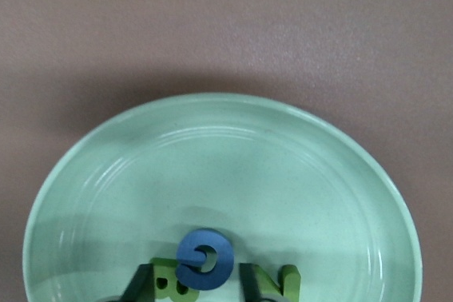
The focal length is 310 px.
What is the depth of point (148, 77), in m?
0.155
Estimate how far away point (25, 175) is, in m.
0.173
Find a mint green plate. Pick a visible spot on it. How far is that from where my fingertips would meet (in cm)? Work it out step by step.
Where the fingertips would meet: at (195, 279), depth ≈ 16.4 cm
Mint green plate: at (252, 168), depth ≈ 15.9 cm
Forward = object depth − fingertip depth = 15.9 − 16.4 = -0.5 cm
Right of the fingertips ≈ 2.9 cm
Down from the fingertips ≈ -5.9 cm
Straight-line distance = √(forward² + right² + down²) = √((-0.5)² + 2.9² + (-5.9)²) = 6.6 cm
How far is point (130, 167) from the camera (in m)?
0.161
